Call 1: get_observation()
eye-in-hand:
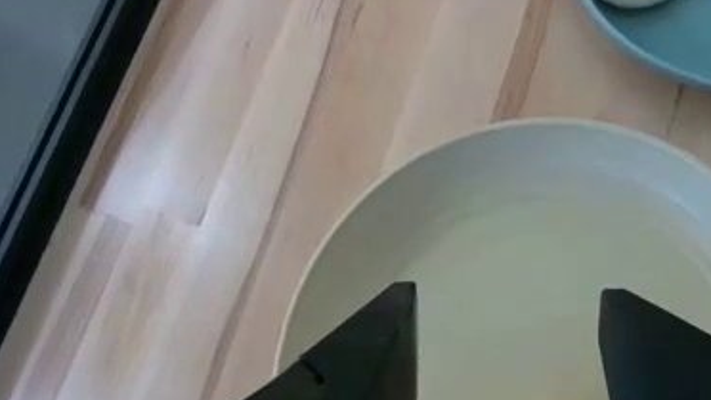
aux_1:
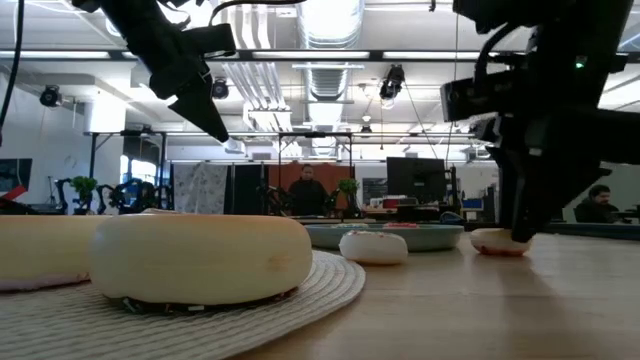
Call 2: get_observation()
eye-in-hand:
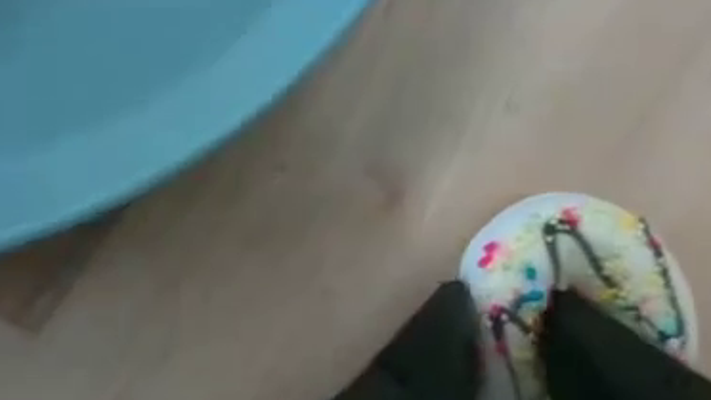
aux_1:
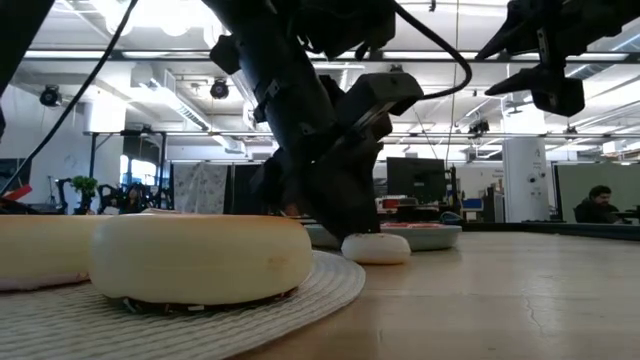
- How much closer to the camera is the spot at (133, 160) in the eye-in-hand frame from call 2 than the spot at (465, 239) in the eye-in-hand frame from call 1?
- 16.3 cm
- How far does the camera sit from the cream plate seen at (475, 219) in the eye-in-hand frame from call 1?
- 24.7 cm
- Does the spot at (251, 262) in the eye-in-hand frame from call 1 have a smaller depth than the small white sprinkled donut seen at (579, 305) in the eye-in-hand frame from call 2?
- No
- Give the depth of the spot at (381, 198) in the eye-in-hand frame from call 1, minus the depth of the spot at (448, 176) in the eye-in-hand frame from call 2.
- 14.4 cm
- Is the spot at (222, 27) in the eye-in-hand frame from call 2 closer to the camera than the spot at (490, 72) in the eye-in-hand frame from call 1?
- Yes
